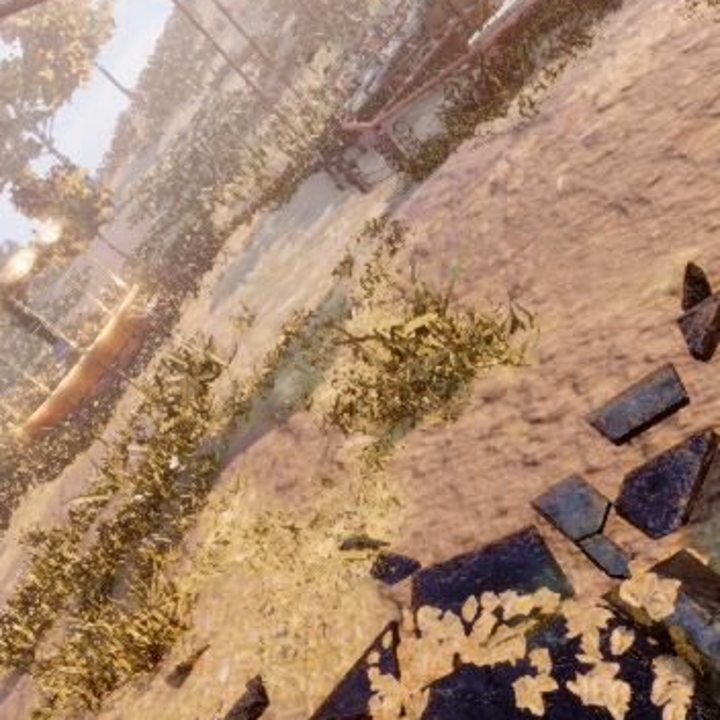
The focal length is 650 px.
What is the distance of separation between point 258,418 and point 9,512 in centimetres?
1435

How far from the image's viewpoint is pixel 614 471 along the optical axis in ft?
14.5

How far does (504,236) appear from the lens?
7815 millimetres

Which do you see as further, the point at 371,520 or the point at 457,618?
the point at 371,520

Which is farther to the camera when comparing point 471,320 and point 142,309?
point 142,309

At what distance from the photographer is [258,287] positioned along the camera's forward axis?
52.1 ft

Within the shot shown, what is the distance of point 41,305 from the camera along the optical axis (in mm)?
59974

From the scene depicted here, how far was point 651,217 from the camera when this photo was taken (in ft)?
20.7

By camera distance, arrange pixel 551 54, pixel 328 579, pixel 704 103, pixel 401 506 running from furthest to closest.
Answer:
pixel 551 54 > pixel 704 103 > pixel 401 506 > pixel 328 579

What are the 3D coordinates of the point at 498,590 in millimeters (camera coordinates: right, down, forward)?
(918, 1552, 4273)

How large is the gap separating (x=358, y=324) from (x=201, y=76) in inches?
2110

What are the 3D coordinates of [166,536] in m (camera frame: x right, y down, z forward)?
(-2.77, 2.54, 8.90)

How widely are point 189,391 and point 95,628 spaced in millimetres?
4588

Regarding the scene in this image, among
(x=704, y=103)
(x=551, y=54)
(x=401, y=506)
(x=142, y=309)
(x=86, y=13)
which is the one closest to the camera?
(x=401, y=506)

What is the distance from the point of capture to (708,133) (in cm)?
634

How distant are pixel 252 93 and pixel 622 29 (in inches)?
1373

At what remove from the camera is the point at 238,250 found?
2220 cm

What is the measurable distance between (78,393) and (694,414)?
75.9 ft

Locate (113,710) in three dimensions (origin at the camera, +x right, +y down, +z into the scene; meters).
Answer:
(-2.67, 3.79, 6.40)

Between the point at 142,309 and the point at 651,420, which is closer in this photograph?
the point at 651,420

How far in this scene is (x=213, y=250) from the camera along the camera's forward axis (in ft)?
84.1

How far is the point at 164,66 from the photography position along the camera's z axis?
214 feet

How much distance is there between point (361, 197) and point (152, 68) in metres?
62.3
